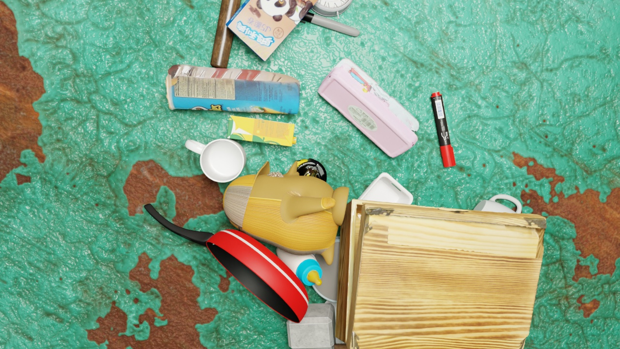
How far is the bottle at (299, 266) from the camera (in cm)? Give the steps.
Edges: (277, 248), (312, 285)
True size parallel to the image plane ≈ 9.1 cm
Size in the image = √((312 − 277)² + (285 − 248)²) = 51 px
Focal length ≈ 440 px
Depth = focal length × true size ÷ size in the image = 440 × 9.1 ÷ 51 = 78.5 cm
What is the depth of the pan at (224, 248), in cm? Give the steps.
Edges: (147, 204), (301, 321)
True size parallel to the image plane ≈ 34.1 cm
Size in the image = √((301 − 147)² + (321 − 204)²) = 193 px
Depth = focal length × true size ÷ size in the image = 440 × 34.1 ÷ 193 = 77.7 cm
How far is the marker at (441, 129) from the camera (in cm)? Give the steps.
Edges: (435, 92), (450, 167)
True size parallel to the image plane ≈ 14.7 cm
Size in the image = √((450 − 435)² + (167 − 92)²) = 76 px
Depth = focal length × true size ÷ size in the image = 440 × 14.7 ÷ 76 = 85.1 cm
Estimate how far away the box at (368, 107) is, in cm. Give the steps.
Edges: (329, 72), (413, 146)
True size parallel to the image plane ≈ 20.8 cm
Size in the image = √((413 − 329)² + (146 − 72)²) = 112 px
Depth = focal length × true size ÷ size in the image = 440 × 20.8 ÷ 112 = 81.7 cm
